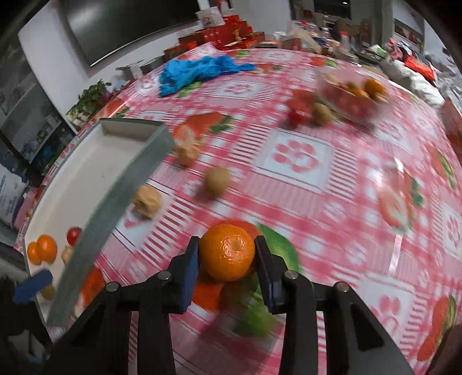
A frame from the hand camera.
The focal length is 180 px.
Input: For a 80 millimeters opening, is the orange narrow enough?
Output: yes
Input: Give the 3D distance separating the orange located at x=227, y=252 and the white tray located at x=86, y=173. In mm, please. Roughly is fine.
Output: 272 millimeters
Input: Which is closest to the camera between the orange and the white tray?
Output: the orange
